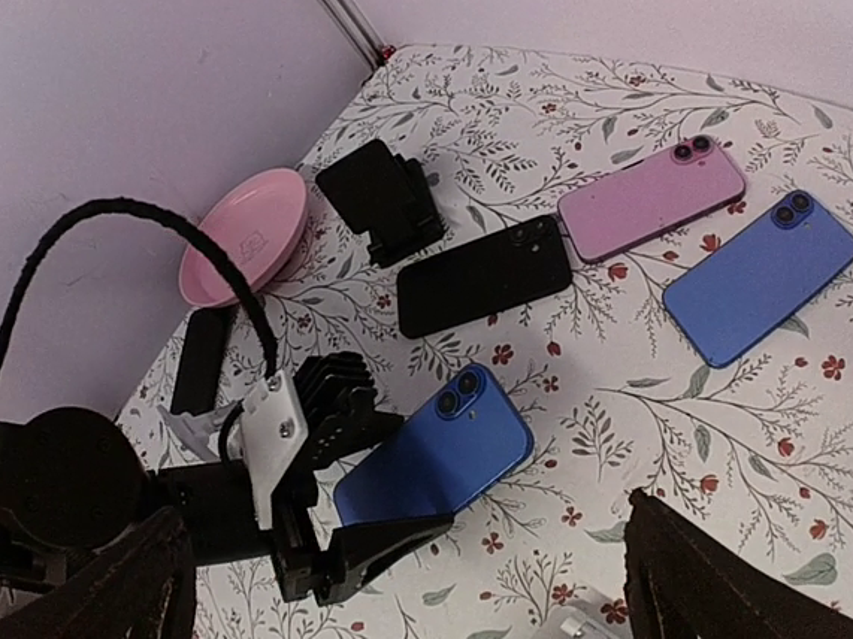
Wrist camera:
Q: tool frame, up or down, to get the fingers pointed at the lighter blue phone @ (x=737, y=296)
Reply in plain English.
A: Go down.
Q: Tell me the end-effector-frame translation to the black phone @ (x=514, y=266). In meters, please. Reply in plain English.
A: The gripper should go 0.088 m to the right, 0.071 m down and 0.296 m forward.
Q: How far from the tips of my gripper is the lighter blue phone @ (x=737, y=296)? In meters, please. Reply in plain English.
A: It measures 0.297 m.
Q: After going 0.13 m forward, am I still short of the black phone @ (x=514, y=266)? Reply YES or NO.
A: YES
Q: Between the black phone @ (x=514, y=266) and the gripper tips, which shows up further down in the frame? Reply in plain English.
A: In the frame, the gripper tips appear further down.
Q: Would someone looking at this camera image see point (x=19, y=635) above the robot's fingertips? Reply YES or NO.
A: NO.
